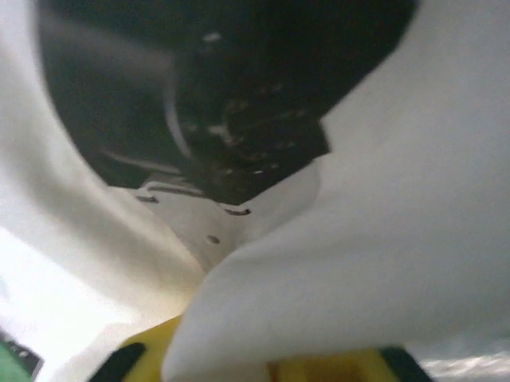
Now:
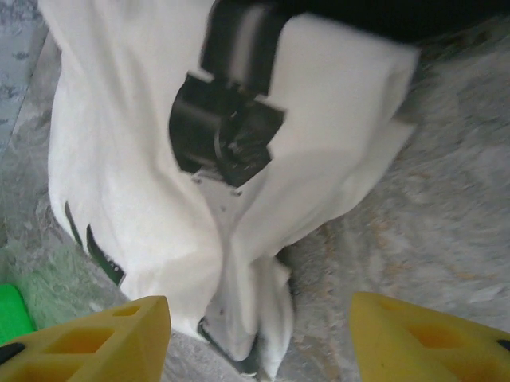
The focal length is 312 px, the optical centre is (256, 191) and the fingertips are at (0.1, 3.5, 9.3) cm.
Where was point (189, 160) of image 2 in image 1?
[118, 165]
